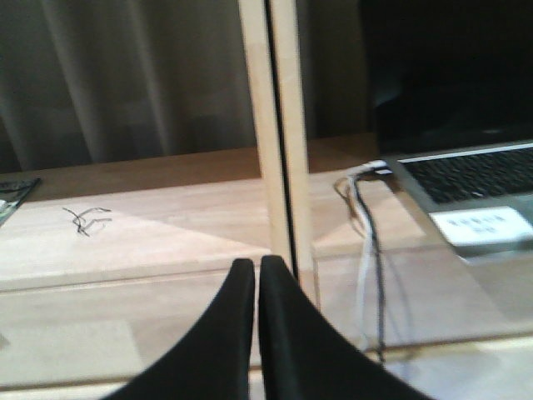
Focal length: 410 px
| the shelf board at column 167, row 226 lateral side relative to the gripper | Left. |
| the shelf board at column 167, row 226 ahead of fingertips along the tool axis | 13.1 inches. |
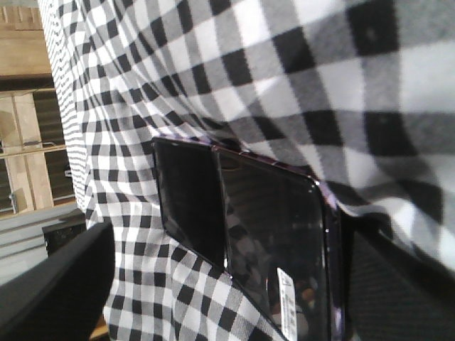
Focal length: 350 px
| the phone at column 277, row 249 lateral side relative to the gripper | Right. |
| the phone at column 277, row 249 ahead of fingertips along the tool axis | 0.5 inches. |
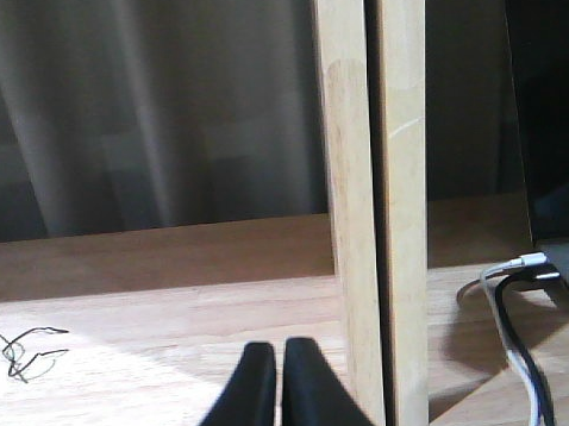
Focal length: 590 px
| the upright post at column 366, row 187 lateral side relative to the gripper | Right. |
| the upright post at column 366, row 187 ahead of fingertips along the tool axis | 5.8 inches. |
